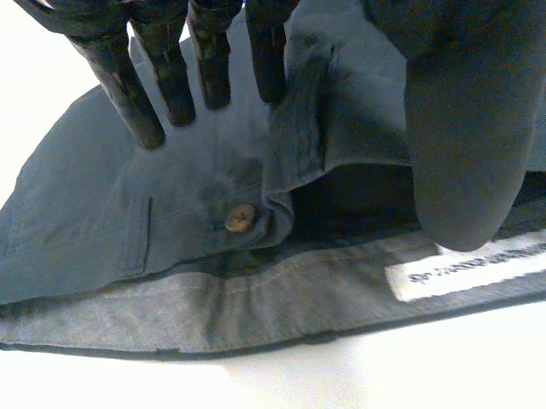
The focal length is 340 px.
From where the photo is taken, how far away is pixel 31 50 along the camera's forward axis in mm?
572

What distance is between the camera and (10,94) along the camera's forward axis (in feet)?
1.902

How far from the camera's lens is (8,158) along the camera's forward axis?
0.510m

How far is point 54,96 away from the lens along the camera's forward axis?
2.021 ft

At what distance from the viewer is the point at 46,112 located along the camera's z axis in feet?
1.920

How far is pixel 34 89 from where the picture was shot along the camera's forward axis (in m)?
0.596

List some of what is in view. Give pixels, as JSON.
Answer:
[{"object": "white label", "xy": [469, 268]}, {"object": "button", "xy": [240, 217]}]
